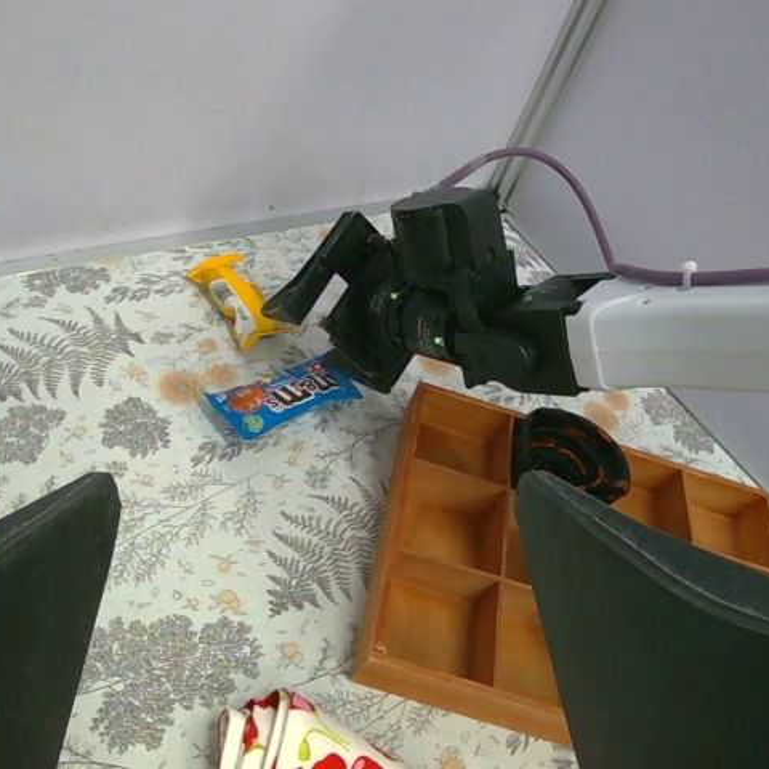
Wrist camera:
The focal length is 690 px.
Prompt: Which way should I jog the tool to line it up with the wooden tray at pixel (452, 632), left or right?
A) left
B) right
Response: B

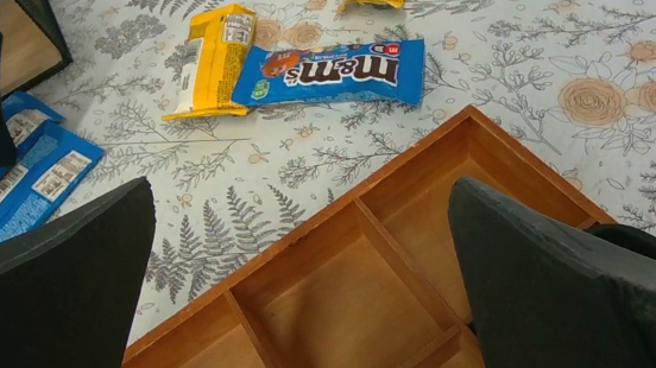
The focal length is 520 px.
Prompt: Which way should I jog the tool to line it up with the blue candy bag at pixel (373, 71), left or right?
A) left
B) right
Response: B

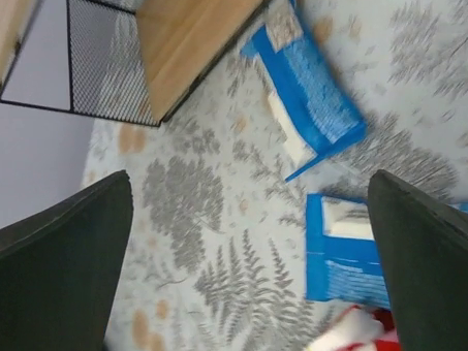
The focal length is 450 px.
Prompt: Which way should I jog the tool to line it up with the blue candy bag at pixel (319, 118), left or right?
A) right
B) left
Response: A

